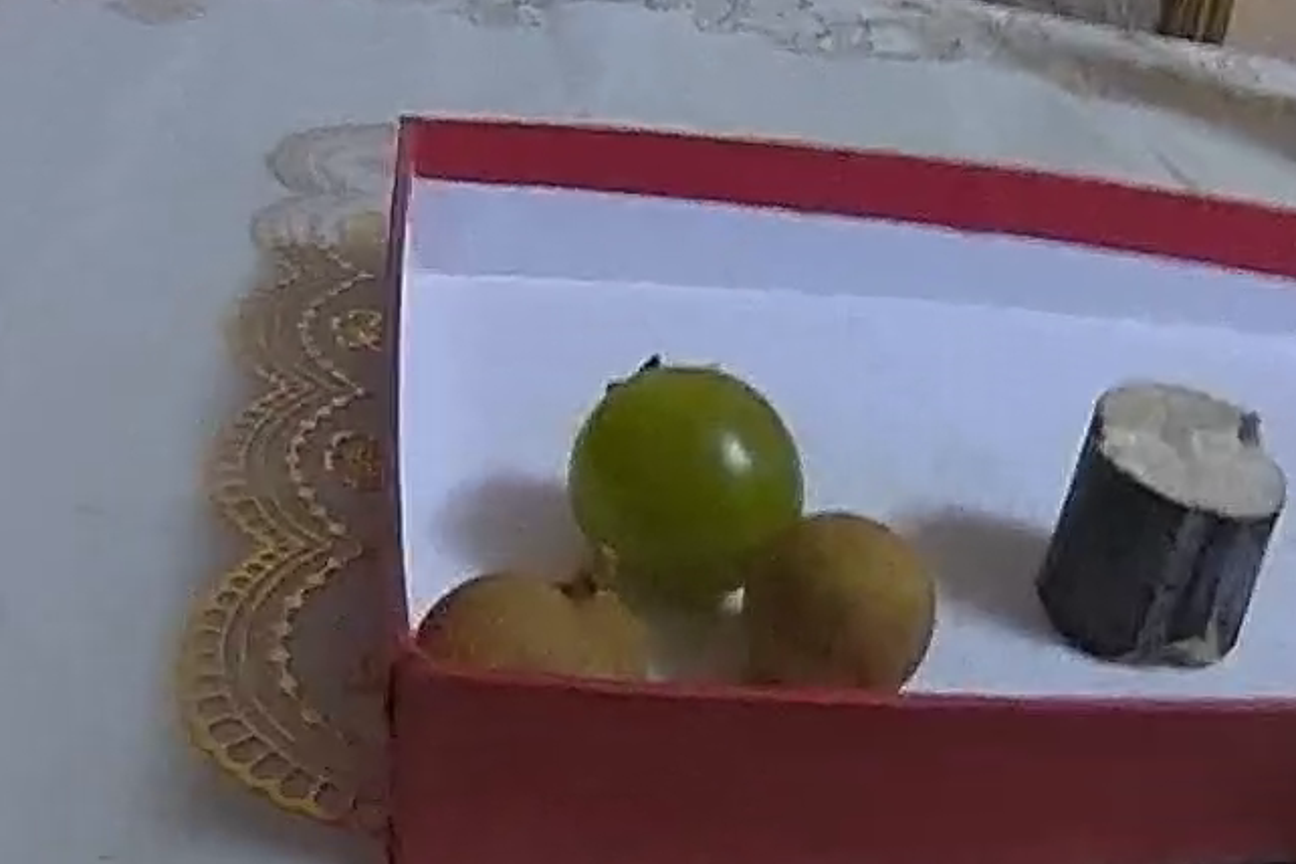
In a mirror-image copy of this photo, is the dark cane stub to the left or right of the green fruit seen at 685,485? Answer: left
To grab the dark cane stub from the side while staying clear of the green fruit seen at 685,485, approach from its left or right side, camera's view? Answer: right
